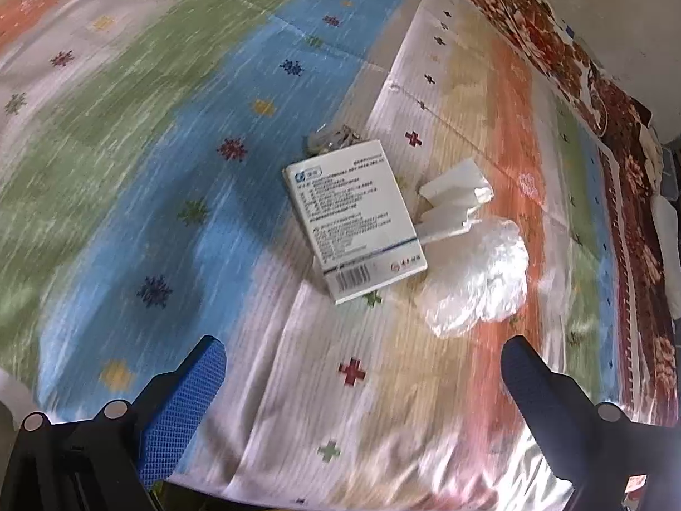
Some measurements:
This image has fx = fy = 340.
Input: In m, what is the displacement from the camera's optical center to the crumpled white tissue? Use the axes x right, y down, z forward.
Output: (0.078, -0.042, 0.279)
